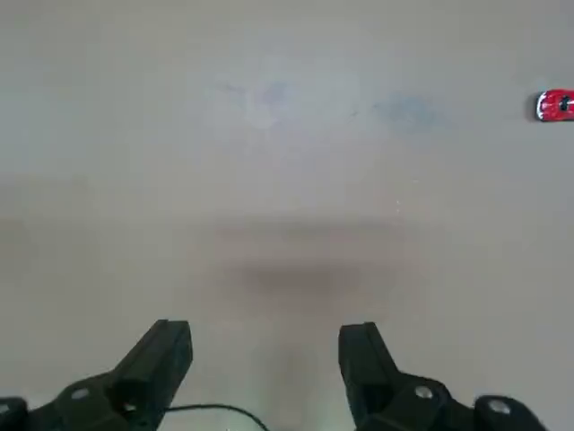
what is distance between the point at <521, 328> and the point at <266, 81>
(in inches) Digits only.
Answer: 24.3
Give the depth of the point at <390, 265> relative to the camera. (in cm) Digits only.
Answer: 59.7
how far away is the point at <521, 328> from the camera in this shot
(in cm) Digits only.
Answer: 61.9
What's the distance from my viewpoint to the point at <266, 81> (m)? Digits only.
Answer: 0.539
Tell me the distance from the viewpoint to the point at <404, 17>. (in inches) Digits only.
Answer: 20.5
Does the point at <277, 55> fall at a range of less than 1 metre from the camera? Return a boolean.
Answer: true
